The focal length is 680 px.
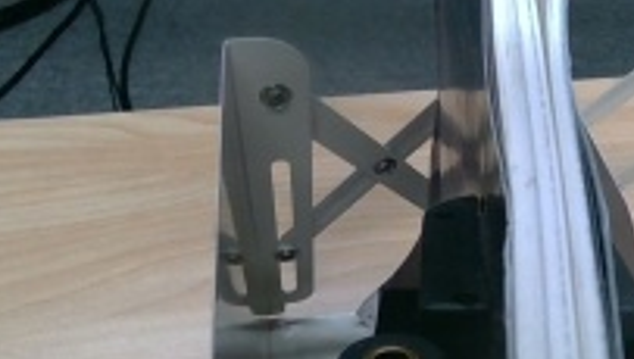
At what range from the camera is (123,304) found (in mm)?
342

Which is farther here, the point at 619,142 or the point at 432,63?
the point at 432,63

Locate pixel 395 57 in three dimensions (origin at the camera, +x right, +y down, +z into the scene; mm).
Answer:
(156, -238, 1336)

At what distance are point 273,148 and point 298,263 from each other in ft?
0.271

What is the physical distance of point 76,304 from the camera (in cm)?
34.2

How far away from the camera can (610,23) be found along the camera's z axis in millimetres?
1444

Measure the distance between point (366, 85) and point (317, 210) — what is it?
3.405 feet

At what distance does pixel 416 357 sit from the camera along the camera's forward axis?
7.2 cm

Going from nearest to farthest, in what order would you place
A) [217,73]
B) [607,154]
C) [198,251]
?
[198,251] < [607,154] < [217,73]

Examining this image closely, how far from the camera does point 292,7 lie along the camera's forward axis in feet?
4.671

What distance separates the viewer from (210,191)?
38.3 cm

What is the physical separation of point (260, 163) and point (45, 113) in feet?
3.604

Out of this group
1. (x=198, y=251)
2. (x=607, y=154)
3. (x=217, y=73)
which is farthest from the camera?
(x=217, y=73)

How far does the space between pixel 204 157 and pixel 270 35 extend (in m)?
1.010

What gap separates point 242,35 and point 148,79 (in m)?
0.198

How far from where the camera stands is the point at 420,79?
130.2 centimetres

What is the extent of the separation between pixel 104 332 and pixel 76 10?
119.3cm

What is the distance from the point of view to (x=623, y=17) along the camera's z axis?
146.0 cm

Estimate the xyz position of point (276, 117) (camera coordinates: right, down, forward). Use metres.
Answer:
(-0.012, -0.019, 0.219)

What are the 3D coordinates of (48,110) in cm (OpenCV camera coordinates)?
(-44.4, -11.3, 124.7)

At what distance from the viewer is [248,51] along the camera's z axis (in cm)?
19.9

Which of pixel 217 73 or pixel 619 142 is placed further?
pixel 217 73
